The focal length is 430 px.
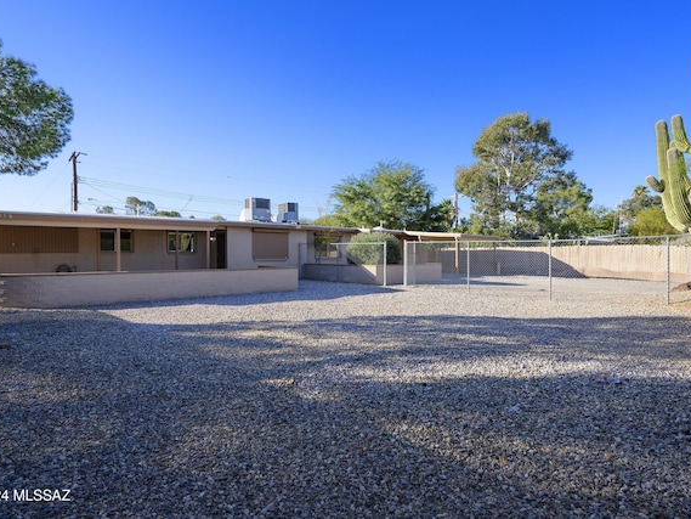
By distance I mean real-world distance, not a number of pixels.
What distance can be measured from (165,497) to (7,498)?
0.91 metres

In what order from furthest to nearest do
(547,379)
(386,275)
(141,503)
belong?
(386,275), (547,379), (141,503)

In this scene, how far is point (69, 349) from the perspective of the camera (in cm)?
606

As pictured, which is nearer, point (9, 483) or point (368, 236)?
point (9, 483)

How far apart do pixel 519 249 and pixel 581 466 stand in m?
24.3

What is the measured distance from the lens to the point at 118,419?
3603 mm

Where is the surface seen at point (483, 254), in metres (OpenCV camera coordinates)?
(8.53, -0.30, 26.17)

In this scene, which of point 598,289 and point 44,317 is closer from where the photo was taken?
point 44,317

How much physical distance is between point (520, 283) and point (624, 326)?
10.7 meters

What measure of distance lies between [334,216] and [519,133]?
15.4m

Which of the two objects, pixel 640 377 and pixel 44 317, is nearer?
pixel 640 377

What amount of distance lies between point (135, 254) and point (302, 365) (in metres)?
12.4

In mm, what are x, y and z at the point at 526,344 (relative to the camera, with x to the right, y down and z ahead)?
(2728, 1279, 6398)

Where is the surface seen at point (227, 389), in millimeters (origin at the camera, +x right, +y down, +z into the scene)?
(-1201, 1328, 4403)

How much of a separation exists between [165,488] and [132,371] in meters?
2.84

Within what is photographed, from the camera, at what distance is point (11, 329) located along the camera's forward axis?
291 inches

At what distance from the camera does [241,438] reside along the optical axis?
3250 millimetres

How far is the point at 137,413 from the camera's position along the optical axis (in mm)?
3736

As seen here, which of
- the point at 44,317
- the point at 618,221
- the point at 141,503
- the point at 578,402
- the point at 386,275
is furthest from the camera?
the point at 618,221

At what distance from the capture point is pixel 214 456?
9.71 ft

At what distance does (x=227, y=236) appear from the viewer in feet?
55.3

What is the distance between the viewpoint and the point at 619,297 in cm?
1270

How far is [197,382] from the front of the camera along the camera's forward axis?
4649 mm
